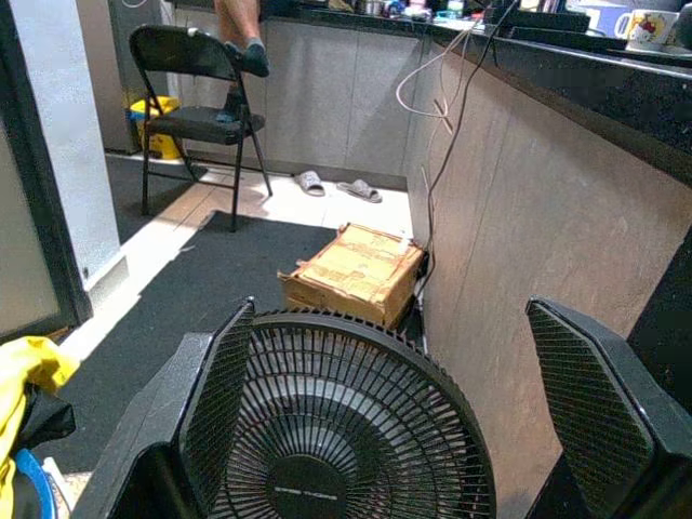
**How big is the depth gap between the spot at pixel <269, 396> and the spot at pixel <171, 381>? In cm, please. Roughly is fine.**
Around 32 cm.

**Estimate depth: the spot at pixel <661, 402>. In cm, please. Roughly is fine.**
Around 7 cm.

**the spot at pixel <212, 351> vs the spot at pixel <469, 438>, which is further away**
The spot at pixel <469, 438>.

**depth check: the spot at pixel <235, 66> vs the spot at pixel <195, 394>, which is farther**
The spot at pixel <235, 66>.

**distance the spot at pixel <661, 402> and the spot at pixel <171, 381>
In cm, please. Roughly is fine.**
Around 8 cm.

